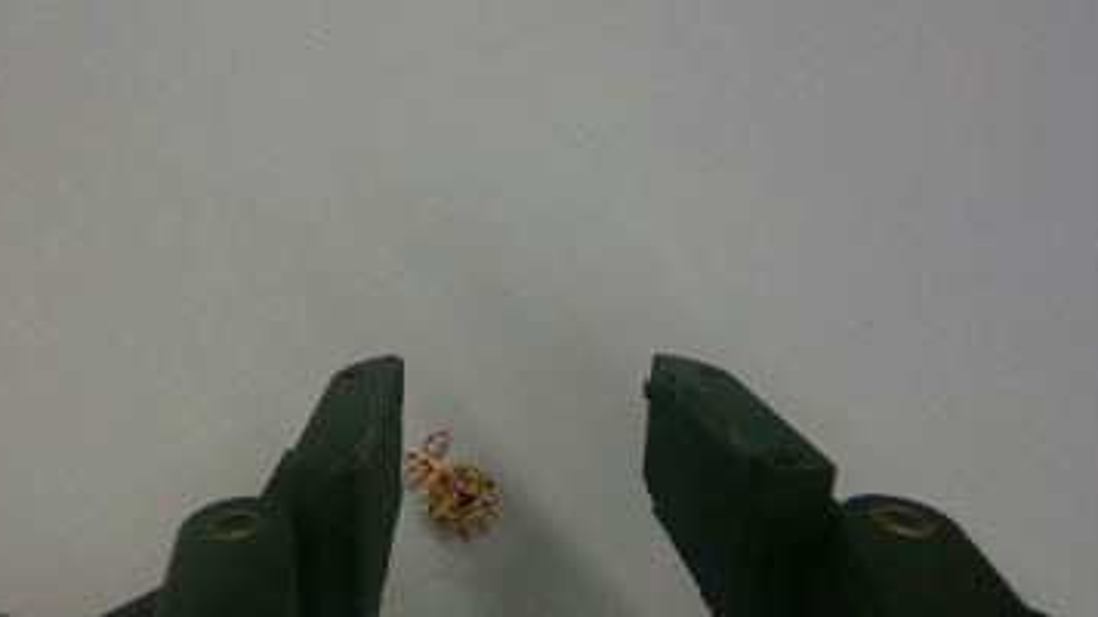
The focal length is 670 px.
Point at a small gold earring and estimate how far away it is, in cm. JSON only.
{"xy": [458, 498], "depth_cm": 13.7}
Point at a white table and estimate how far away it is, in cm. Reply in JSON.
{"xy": [741, 186], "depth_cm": 17.7}
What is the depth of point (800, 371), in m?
0.153
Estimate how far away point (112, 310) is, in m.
0.155
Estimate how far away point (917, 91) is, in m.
0.194
